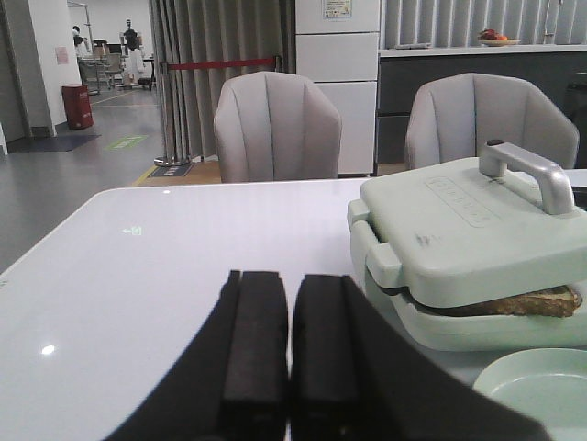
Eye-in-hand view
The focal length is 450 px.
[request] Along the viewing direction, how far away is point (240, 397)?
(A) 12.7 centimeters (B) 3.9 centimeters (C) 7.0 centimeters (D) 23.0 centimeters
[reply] (C) 7.0 centimeters
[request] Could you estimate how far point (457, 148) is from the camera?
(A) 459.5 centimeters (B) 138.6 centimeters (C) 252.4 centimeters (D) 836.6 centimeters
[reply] (B) 138.6 centimeters
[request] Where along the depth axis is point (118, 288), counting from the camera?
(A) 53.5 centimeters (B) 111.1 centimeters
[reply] (A) 53.5 centimeters
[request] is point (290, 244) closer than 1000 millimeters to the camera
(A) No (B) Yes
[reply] (B) Yes
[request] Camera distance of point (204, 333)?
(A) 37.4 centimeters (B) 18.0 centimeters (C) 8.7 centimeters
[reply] (C) 8.7 centimeters
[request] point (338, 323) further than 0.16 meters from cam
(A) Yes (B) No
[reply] (B) No
